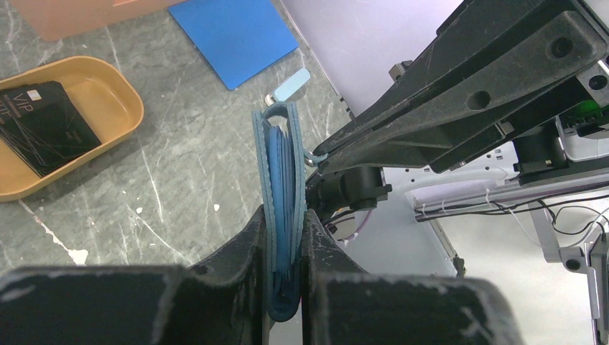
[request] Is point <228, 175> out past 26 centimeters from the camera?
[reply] yes
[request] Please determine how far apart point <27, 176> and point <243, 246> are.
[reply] ~35.8 centimeters
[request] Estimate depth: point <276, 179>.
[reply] ~10.8 centimeters
